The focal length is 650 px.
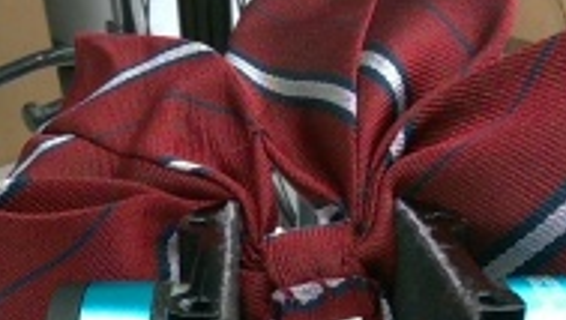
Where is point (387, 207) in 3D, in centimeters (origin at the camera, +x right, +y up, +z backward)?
(1.7, -0.8, -10.5)

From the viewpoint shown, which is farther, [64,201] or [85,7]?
[85,7]

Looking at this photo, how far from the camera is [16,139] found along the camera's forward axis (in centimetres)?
188.3

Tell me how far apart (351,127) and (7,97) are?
6.189 ft

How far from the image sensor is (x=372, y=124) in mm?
115

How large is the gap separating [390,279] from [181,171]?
0.135 ft

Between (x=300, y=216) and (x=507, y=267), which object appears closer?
(x=507, y=267)

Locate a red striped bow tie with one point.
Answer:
(393, 157)

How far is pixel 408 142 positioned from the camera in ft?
0.372

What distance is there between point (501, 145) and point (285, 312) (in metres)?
0.044

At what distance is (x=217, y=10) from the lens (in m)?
1.320

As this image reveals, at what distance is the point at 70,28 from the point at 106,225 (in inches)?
92.03

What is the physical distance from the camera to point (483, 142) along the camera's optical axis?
9.8 centimetres

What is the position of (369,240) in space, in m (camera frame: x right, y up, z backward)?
(0.014, -0.013, -0.106)

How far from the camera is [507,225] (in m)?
0.096

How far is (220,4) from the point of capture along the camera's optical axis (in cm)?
131.5

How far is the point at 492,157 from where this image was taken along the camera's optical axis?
0.097 meters
